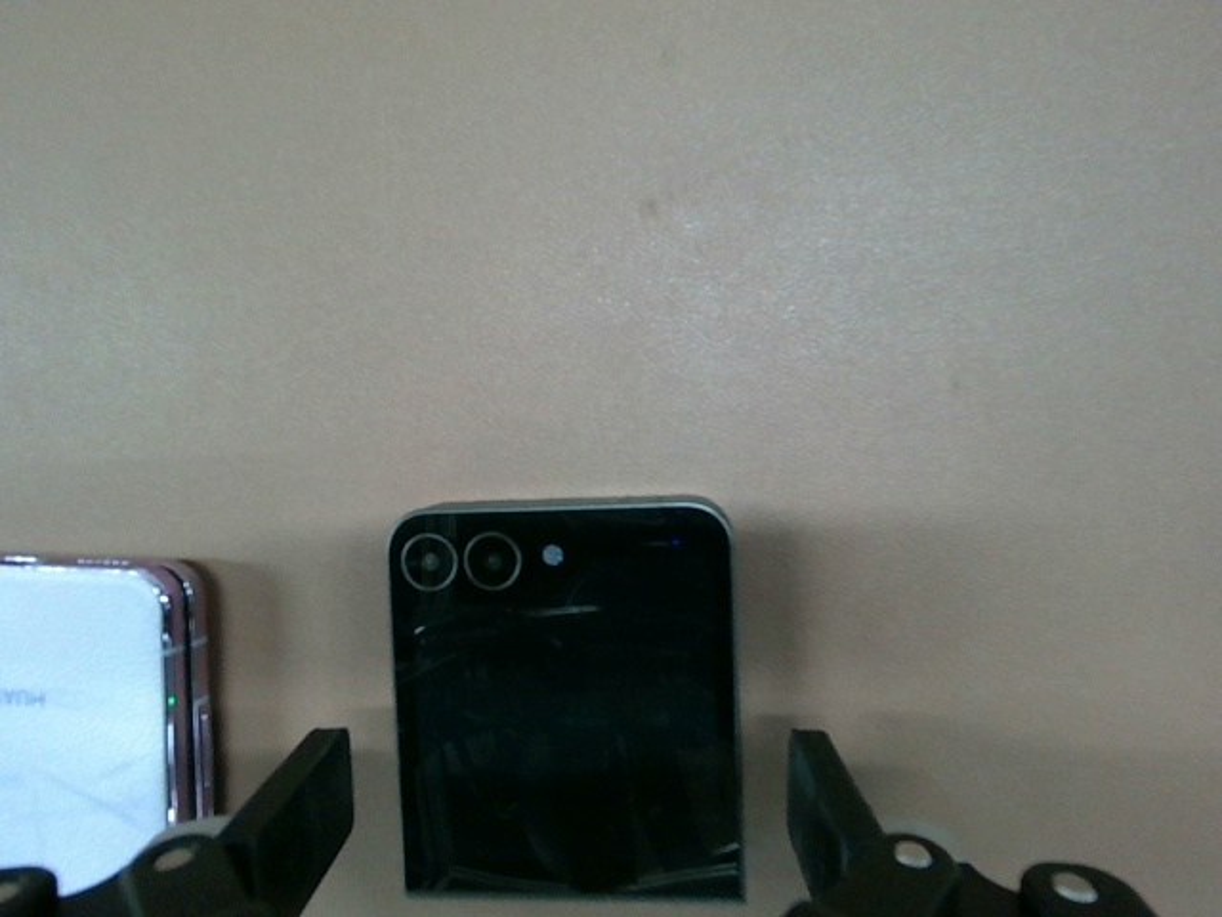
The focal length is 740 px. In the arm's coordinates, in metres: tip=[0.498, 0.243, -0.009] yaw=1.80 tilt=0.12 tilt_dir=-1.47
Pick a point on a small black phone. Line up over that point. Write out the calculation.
Small black phone: at (568, 698)
Where the gripper would land: (570, 746)
Error right in the image: about 0.003 m
Error up in the image: about 0.016 m
Image right, in the arm's axes = (cos(yaw), sin(yaw)) = (cos(1.80), sin(1.80)) = (-0.227, 0.974)
Image up, in the arm's axes = (-sin(yaw), cos(yaw)) = (-0.974, -0.227)
Move = error right * image right + error up * image up = 0.003 * (-0.227, 0.974) + 0.016 * (-0.974, -0.227) = (-0.016, -0.001) m
Goal = tip + move = (0.498, 0.243) + (-0.016, -0.001) = (0.482, 0.242) m
Distance to move = sqrt((-0.016)^2 + (-0.001)^2) = 0.016 m
Lined up already (within 0.02 m)? 0.016 < 0.02, so yes
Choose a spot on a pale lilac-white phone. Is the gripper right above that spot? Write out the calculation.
Pale lilac-white phone: at (77, 713)
Where the gripper would land: (570, 746)
Error right in the image: about -0.104 m
Error up in the image: about 0.011 m
Image right, in the arm's axes = (cos(yaw), sin(yaw)) = (cos(1.80), sin(1.80)) = (-0.227, 0.974)
Image up, in the arm's axes = (-sin(yaw), cos(yaw)) = (-0.974, -0.227)
Move = error right * image right + error up * image up = -0.104 * (-0.227, 0.974) + 0.011 * (-0.974, -0.227) = (0.013, -0.104) m
Goal = tip + move = (0.498, 0.243) + (0.013, -0.104) = (0.511, 0.139) m
Distance to move = sqrt(0.013^2 + (-0.104)^2) = 0.105 m
Lined up (within 0.02 m)? 0.105 >= 0.02, so no
